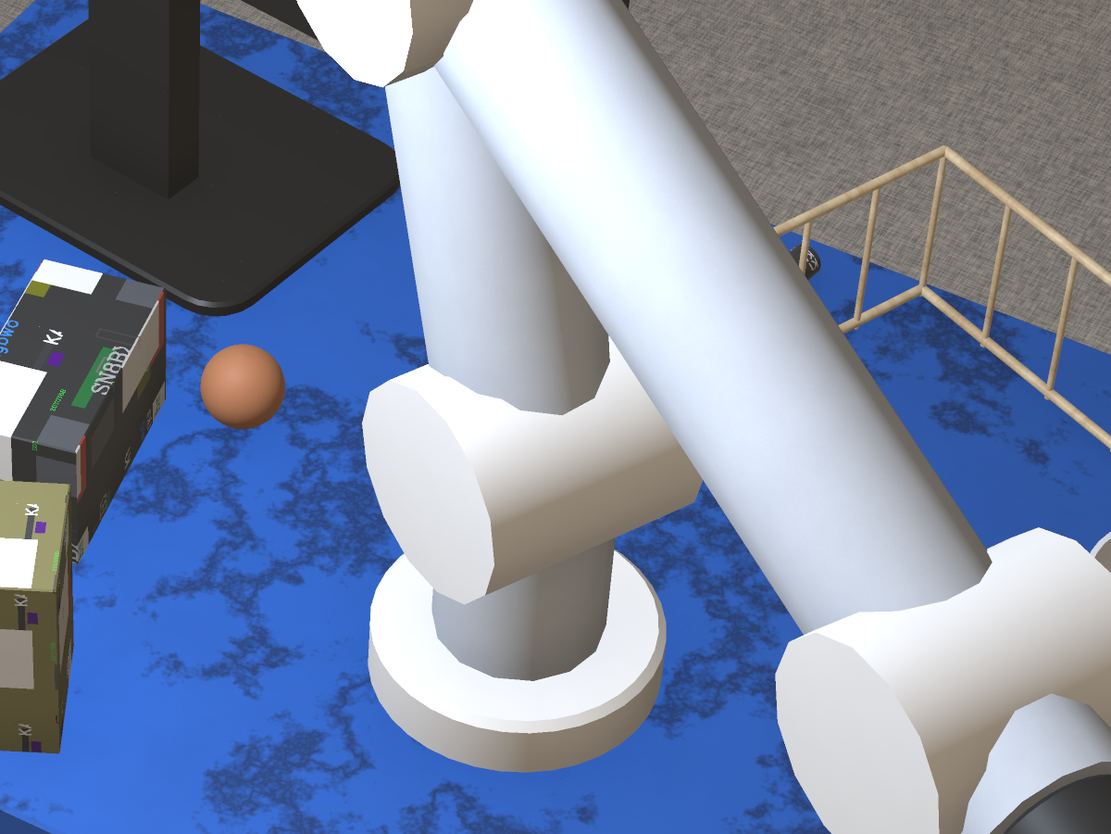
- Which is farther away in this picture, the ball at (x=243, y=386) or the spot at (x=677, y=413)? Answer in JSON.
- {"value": "ball at (x=243, y=386)"}
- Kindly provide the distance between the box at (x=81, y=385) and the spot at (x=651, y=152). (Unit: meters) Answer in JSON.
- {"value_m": 0.41}
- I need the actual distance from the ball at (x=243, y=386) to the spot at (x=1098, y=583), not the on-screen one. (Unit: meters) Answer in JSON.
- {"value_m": 0.55}
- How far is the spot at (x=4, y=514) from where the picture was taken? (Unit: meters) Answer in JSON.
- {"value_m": 1.88}
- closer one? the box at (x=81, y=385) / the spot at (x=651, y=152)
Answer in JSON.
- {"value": "spot at (x=651, y=152)"}
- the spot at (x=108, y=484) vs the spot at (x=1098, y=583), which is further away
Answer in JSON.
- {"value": "spot at (x=108, y=484)"}
